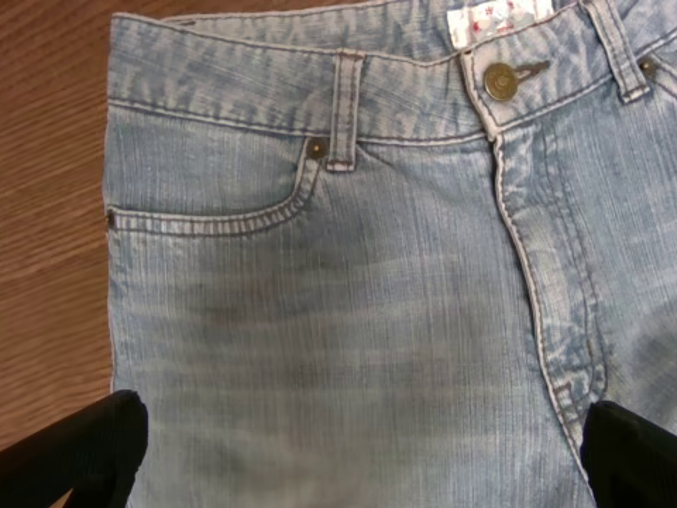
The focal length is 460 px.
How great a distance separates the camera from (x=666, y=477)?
67 mm

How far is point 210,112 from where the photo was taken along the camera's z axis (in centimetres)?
23.1

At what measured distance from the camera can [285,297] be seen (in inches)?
9.37

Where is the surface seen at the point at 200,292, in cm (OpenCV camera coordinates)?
(-7.0, 2.0, 24.1)

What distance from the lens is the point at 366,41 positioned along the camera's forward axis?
22.3 cm

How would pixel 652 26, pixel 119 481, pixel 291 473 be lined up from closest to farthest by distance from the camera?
1. pixel 119 481
2. pixel 652 26
3. pixel 291 473

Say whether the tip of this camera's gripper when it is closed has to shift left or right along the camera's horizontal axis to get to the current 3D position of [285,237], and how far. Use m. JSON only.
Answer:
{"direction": "left", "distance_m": 0.032}

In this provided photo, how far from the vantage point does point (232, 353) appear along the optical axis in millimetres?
243

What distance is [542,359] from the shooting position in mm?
221

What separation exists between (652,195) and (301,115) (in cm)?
17.5

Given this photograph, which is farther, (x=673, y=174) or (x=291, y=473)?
(x=291, y=473)

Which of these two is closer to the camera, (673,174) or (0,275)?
(673,174)

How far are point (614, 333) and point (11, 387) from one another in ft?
1.061

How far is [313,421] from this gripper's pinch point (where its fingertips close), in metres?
0.159

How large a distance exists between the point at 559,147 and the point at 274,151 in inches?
5.51

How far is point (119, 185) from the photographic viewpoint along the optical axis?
0.796 ft

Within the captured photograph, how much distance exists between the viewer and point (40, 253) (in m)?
0.256

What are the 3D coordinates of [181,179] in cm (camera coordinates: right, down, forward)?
(-7.9, -3.7, 23.7)

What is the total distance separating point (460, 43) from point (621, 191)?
4.18 inches

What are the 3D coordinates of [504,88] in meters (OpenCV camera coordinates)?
(0.080, -0.080, 0.215)

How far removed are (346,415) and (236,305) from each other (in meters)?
0.081

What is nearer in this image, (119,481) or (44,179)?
(119,481)

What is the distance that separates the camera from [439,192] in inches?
8.82

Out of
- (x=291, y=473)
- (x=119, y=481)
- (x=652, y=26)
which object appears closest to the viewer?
(x=119, y=481)

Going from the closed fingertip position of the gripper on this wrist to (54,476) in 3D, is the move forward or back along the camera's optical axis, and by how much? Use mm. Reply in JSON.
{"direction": "back", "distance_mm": 23}

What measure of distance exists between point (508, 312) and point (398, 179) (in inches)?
3.38

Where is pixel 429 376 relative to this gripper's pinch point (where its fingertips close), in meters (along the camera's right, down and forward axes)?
(0.041, 0.028, 0.136)
